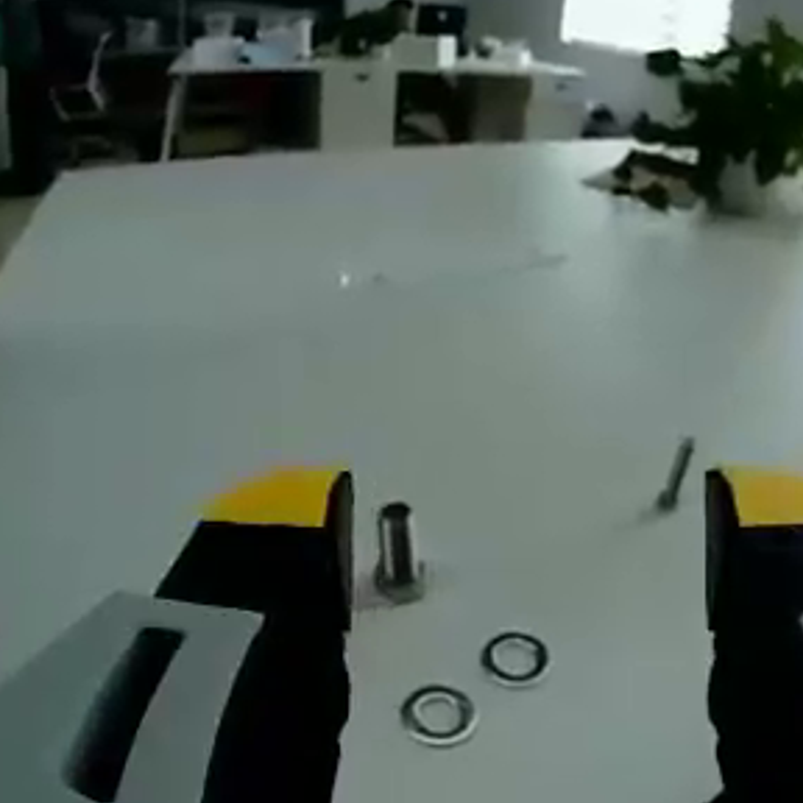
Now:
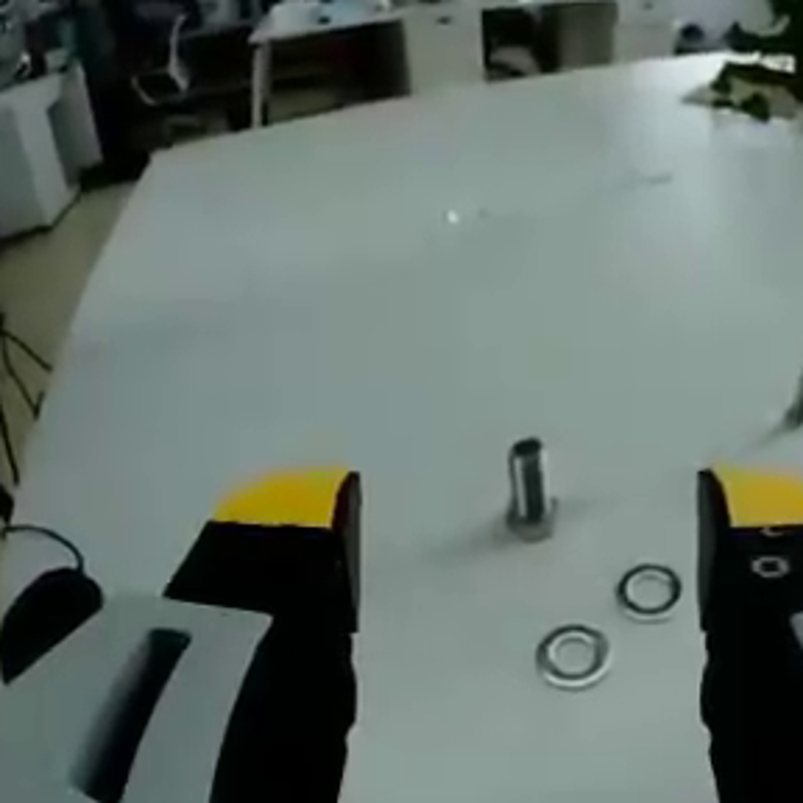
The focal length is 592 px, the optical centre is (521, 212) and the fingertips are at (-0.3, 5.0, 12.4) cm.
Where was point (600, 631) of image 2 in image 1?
[465, 693]
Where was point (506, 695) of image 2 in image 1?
[378, 748]
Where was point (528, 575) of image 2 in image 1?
[394, 635]
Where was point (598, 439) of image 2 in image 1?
[467, 512]
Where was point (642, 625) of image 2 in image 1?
[507, 690]
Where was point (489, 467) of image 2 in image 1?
[359, 527]
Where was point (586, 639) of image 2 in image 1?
[451, 700]
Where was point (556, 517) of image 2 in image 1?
[425, 580]
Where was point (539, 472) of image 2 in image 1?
[407, 536]
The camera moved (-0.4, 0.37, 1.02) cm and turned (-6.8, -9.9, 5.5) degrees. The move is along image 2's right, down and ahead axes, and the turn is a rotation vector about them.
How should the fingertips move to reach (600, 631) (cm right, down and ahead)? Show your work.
Match in image 1: (465, 693)
Lens distortion: too large to triangulate
Estimated depth ≈ 23.7 cm
Right of the camera ≈ 3.9 cm
Down from the camera ≈ 20.7 cm
Offset = (right, down, depth) - fingertips = (3.9, 20.7, 23.7) - (-0.3, 5.0, 12.4) = (4.2, 15.7, 11.3) cm
Would the fingertips close on that exact spot? no
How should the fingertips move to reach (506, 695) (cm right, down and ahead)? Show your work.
Match in image 1: (378, 748)
Lens distortion: too large to triangulate
Estimated depth ≈ 20.7 cm
Right of the camera ≈ -0.7 cm
Down from the camera ≈ 22.5 cm
Offset = (right, down, depth) - fingertips = (-0.7, 22.5, 20.7) - (-0.3, 5.0, 12.4) = (-0.4, 17.5, 8.3) cm
Would the fingertips close on that exact spot? no
